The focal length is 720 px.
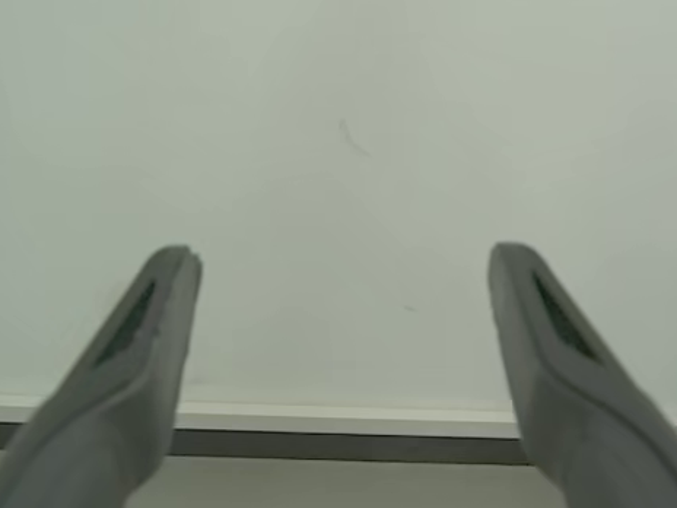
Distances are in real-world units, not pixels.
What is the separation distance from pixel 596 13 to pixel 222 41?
0.288 metres

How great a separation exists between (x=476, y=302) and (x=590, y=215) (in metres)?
0.130

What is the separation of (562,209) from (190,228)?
326 millimetres

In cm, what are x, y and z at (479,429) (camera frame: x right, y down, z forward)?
(14.4, 17.9, 74.3)

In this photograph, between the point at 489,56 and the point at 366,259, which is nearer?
the point at 489,56

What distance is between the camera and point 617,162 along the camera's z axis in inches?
23.83

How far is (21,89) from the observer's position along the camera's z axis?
550 millimetres

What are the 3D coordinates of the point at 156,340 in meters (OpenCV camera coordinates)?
(-0.022, 0.011, 0.089)

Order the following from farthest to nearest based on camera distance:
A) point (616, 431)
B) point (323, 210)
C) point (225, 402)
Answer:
point (225, 402) → point (323, 210) → point (616, 431)

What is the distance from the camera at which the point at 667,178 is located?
61.5cm

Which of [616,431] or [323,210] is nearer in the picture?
[616,431]

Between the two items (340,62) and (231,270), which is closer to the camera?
(340,62)

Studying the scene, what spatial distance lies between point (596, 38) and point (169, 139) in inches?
13.70

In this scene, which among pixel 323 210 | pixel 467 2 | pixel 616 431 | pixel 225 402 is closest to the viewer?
pixel 616 431

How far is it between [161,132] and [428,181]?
0.742 ft

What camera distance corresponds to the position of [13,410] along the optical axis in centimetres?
69.5

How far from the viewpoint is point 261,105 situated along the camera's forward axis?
22.25 inches

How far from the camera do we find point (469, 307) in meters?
0.676

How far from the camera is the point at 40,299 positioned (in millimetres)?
650

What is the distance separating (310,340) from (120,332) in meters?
0.603

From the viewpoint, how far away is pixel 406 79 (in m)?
0.560

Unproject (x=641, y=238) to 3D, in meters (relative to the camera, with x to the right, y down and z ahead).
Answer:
(0.273, -0.014, 0.645)

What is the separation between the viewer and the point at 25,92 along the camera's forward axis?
0.551 meters
